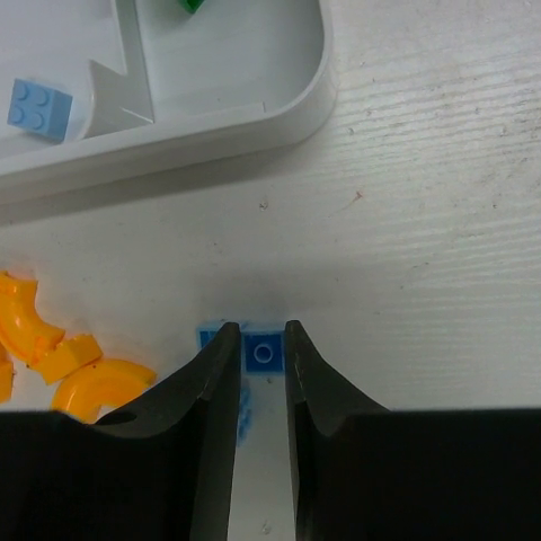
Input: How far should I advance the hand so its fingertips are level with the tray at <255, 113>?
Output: 2.0 cm.
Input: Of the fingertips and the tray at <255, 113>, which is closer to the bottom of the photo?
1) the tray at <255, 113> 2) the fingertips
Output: 2)
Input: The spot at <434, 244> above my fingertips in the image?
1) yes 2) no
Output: 1)
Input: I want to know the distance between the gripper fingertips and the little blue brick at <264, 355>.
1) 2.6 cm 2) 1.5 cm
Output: 2)
